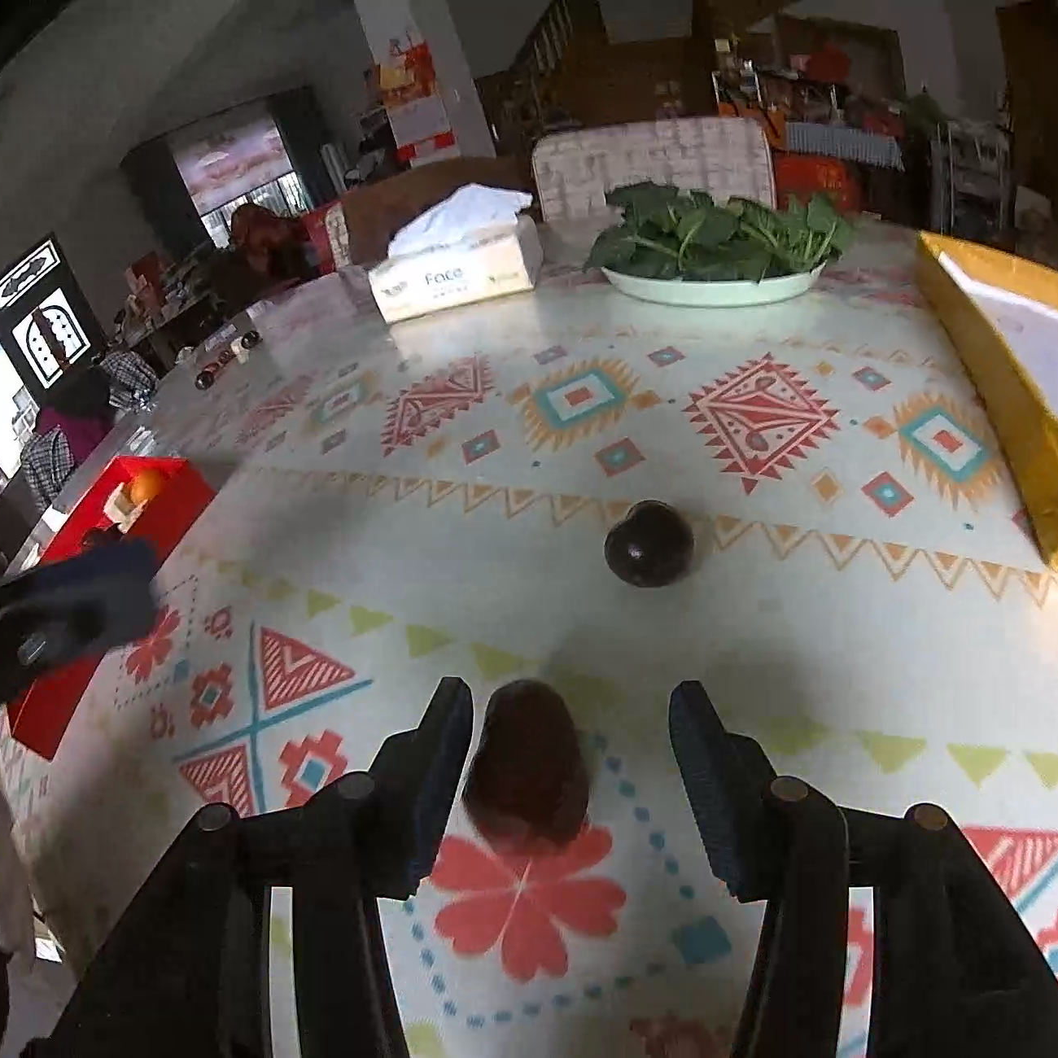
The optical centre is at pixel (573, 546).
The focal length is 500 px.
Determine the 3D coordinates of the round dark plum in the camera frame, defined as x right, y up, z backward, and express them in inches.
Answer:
(0.9, 0.2, -5.7)
